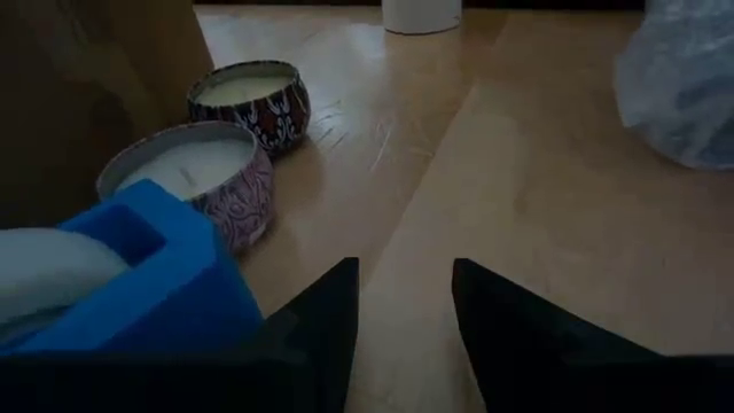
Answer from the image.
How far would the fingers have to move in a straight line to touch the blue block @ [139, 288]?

2.6 inches.

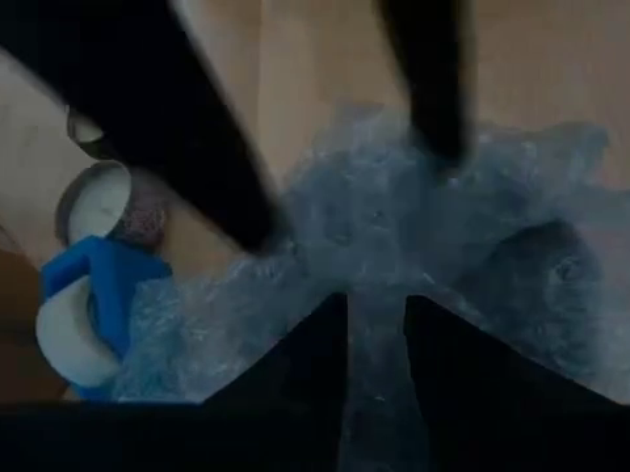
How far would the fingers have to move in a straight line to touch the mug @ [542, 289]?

3.7 inches.

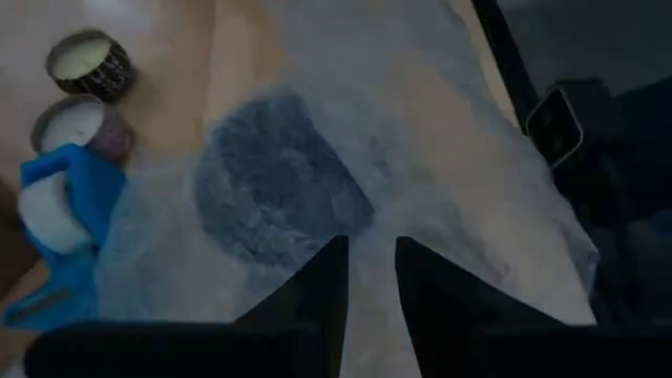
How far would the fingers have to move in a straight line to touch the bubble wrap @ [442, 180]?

5.8 inches.

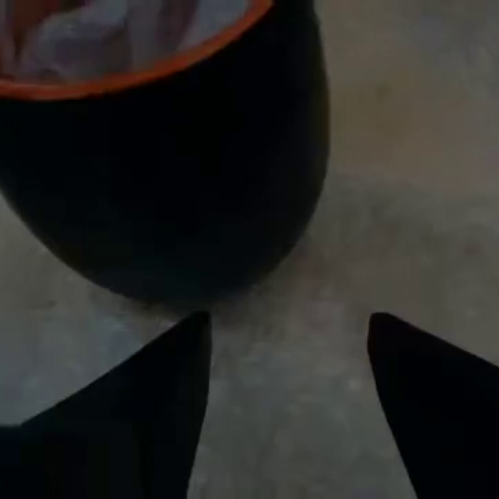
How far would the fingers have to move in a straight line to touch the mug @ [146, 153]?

2.1 inches.

